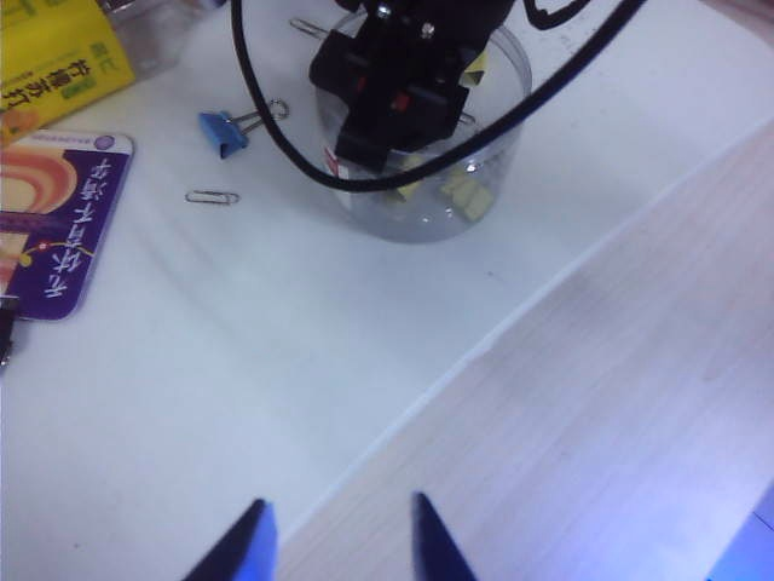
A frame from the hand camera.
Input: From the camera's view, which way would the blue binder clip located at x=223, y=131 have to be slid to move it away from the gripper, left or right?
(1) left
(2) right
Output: 1
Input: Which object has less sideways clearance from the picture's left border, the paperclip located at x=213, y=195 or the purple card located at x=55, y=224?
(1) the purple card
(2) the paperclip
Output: 1
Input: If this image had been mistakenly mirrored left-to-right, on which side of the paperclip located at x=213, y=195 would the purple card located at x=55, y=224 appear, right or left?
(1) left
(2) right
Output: 2
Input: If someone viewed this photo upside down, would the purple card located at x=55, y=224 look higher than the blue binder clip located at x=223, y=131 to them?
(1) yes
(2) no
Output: 1
